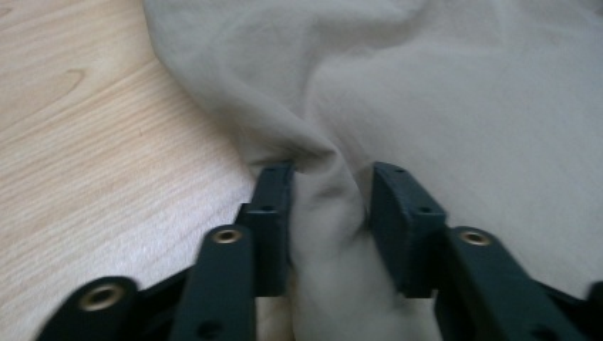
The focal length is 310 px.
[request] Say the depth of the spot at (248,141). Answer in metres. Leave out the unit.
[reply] 0.101
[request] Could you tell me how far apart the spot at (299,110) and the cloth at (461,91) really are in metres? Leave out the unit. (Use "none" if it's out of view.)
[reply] 0.065
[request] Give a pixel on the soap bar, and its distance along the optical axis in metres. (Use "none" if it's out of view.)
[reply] none
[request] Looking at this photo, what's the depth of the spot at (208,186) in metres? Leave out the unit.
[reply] 0.116
